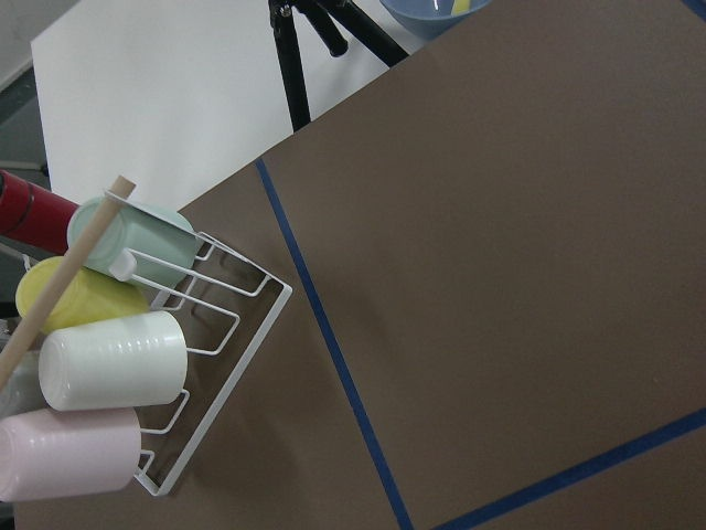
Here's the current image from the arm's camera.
The spot at pixel (648, 54) closer than the spot at pixel (446, 78)? True or false?
true
How far is the spot at pixel (507, 377) from me, looking through this camera?
It's 39.0 cm away.
The spot at pixel (438, 496) — depth?
I'd say 38.5 cm.
